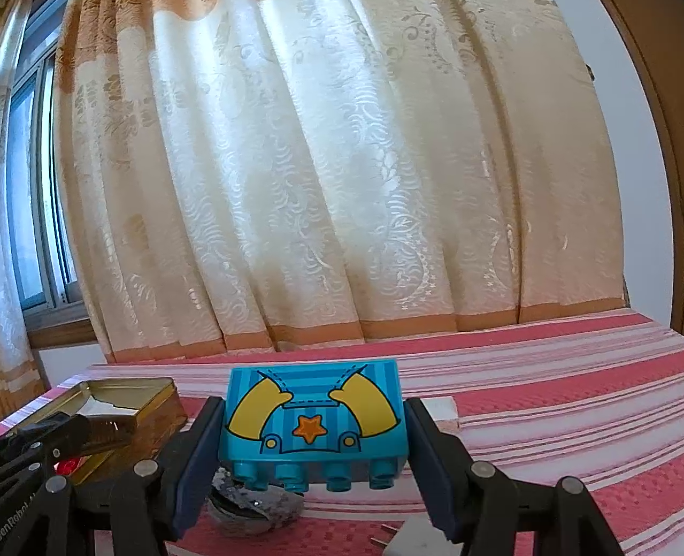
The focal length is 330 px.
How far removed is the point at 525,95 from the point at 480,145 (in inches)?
4.94

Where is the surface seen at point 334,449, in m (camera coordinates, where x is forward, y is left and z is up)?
(0.093, 0.002, -0.053)

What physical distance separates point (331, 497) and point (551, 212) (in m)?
0.492

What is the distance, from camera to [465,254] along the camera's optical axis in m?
0.487

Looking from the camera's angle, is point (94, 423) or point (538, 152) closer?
point (94, 423)

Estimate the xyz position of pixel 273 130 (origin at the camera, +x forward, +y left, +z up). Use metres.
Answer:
(0.461, 0.100, 0.228)

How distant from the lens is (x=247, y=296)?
53.0 cm

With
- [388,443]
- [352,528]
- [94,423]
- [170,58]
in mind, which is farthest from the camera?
[170,58]

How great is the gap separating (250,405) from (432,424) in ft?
0.205

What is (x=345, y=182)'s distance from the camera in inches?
19.24

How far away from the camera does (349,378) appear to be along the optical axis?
113mm

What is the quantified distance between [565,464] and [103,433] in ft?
1.103

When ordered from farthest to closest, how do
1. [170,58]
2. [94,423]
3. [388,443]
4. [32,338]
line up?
1. [32,338]
2. [170,58]
3. [94,423]
4. [388,443]

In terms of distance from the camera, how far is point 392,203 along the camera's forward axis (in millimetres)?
470

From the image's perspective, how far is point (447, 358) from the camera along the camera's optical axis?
0.416 meters

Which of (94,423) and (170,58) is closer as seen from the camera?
(94,423)

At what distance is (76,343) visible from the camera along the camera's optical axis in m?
0.664

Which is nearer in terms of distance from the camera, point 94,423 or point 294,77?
point 94,423

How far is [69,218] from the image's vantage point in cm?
52.6

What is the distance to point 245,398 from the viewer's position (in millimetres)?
107

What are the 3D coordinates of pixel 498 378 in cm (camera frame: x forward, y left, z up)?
(33.8, -18.4, -11.0)

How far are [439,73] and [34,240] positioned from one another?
3.819ft

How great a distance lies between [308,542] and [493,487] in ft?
0.540
